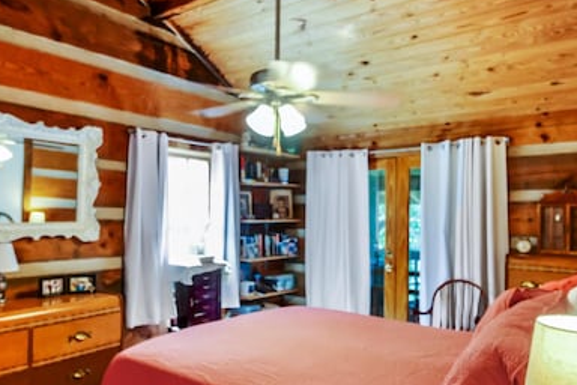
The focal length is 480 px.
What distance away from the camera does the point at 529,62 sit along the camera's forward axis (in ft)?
11.7

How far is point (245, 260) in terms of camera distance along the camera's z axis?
4893mm

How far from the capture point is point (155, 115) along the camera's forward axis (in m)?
4.15

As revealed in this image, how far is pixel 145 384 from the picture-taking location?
2131 millimetres

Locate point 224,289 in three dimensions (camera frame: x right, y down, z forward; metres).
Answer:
(-0.61, 0.93, 4.58)

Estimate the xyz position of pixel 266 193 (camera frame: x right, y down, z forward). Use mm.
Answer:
(-245, 12, 5380)

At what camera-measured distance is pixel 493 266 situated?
4.07 m

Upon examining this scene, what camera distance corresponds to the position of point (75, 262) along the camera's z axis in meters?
3.59

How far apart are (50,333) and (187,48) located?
2.74 metres

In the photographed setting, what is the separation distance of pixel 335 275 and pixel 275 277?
687 mm

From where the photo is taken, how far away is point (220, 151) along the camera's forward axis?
4.52 m

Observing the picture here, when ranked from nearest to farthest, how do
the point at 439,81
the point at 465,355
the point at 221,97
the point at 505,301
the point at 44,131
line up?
the point at 465,355 → the point at 505,301 → the point at 44,131 → the point at 439,81 → the point at 221,97

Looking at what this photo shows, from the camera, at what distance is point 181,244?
14.4ft

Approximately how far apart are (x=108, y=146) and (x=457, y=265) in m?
3.10

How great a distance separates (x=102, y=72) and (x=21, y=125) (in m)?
0.80

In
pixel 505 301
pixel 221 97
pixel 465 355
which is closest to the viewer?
pixel 465 355

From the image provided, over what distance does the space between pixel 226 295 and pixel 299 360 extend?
2.44 m

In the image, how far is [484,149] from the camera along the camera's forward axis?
414 centimetres

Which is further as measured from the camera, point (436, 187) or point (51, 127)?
point (436, 187)

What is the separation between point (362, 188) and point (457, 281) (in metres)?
1.34

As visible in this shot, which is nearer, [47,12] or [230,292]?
[47,12]

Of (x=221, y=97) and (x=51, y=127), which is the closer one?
(x=51, y=127)

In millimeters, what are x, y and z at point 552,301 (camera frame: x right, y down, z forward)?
(1068, 443, 1938)
